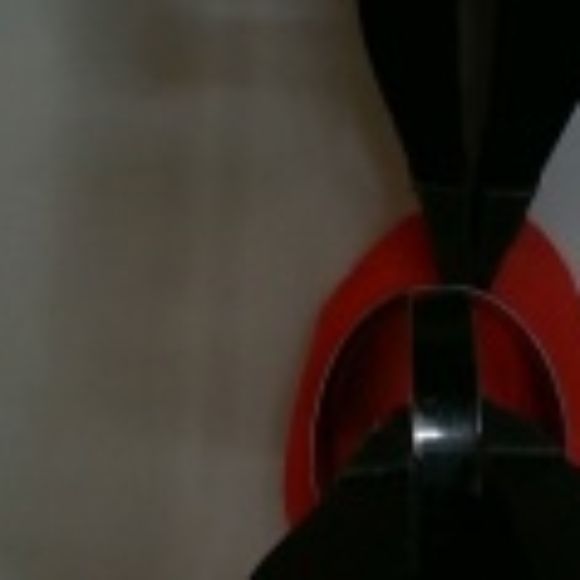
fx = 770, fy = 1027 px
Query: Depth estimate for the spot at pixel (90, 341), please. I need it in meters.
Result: 0.204 m or so.
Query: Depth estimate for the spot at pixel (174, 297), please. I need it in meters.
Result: 0.202 m or so.
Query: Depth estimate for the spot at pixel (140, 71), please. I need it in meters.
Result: 0.206 m or so.
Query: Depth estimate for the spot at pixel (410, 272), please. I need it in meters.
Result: 0.181 m or so.
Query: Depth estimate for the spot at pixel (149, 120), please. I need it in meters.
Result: 0.205 m or so.
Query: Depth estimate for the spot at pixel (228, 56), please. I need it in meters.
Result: 0.203 m or so.
